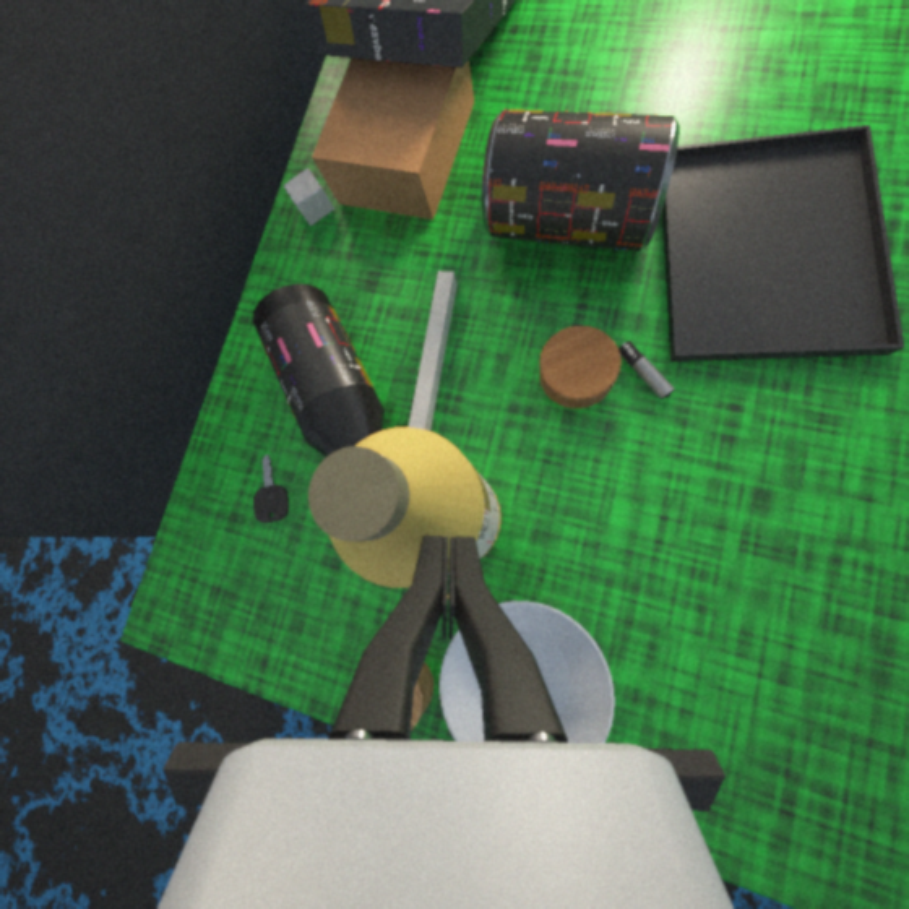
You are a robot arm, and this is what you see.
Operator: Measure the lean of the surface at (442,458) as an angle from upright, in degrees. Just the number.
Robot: 32
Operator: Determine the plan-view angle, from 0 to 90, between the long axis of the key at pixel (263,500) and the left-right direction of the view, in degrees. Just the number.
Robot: 81
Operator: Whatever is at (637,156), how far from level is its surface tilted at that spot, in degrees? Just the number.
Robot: 18
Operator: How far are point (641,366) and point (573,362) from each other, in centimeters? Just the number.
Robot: 5
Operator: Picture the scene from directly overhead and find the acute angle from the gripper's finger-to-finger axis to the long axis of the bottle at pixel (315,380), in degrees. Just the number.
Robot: 61
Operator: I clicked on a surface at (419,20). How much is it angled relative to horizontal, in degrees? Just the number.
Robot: 68
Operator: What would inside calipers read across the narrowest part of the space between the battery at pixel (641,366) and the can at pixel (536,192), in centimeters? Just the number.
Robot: 6
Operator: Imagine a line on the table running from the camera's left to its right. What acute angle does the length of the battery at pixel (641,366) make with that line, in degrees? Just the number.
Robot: 55
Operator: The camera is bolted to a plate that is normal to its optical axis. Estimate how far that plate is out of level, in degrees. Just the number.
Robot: 14
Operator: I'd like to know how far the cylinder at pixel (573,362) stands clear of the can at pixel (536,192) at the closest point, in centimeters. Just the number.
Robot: 6
